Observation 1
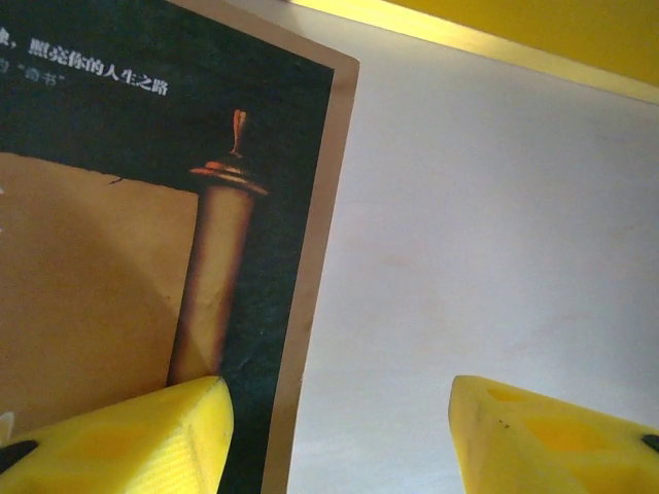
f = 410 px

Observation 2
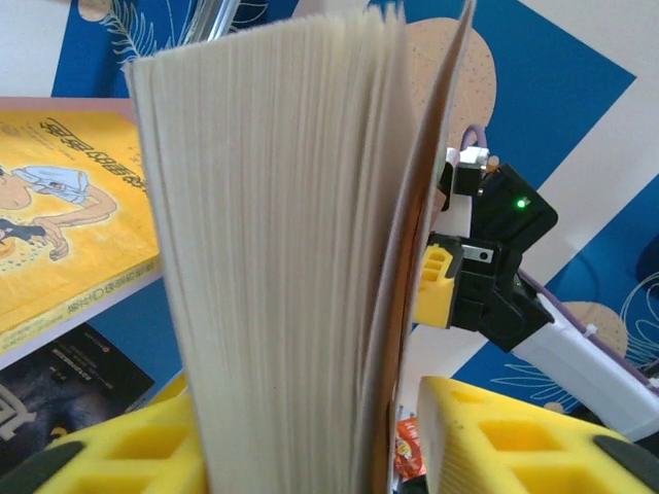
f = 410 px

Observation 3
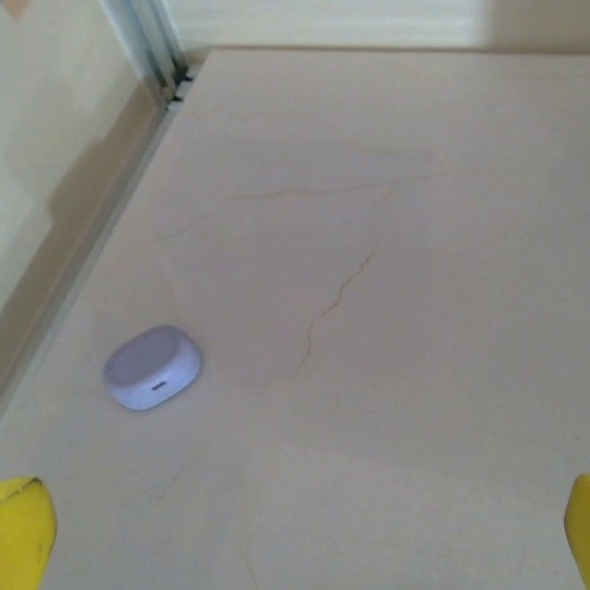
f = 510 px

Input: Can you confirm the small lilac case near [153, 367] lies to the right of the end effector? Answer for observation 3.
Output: No
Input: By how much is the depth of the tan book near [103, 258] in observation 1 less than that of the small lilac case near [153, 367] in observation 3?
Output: 0.227 meters
